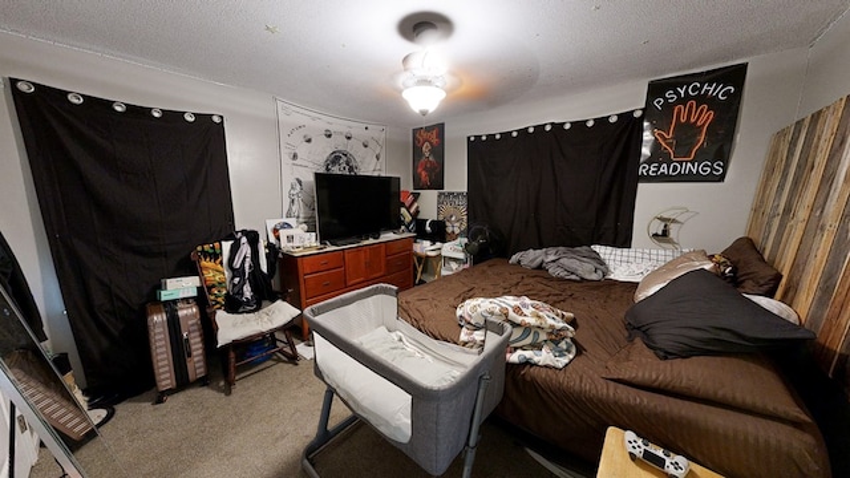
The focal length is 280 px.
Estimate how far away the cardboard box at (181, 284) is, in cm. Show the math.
Edges: (160, 285), (200, 280)
Physical span ≈ 29.9 cm
Apparent span = √((200 − 160)² + (285 − 280)²) = 40 px
Distance from the camera = focal length × physical span / apparent span = 280 × 29.9 / 40 = 209.3 cm
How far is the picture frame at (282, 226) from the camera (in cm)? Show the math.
Edges: (265, 230), (304, 230)
Physical span ≈ 38.2 cm
Apparent span = 304 − 265 = 39 px
Distance from the camera = focal length × physical span / apparent span = 280 × 38.2 / 39 = 274.3 cm
